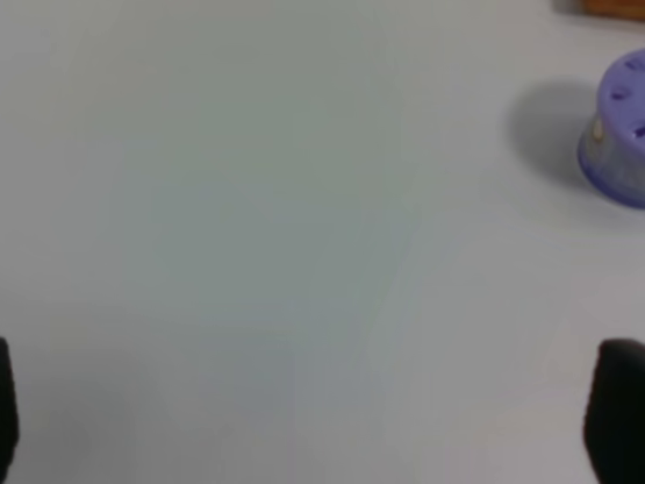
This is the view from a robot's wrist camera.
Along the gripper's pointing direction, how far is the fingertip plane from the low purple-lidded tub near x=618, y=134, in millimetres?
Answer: Approx. 234 millimetres.
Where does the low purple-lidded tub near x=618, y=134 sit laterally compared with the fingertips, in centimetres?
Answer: 16.5 centimetres right.
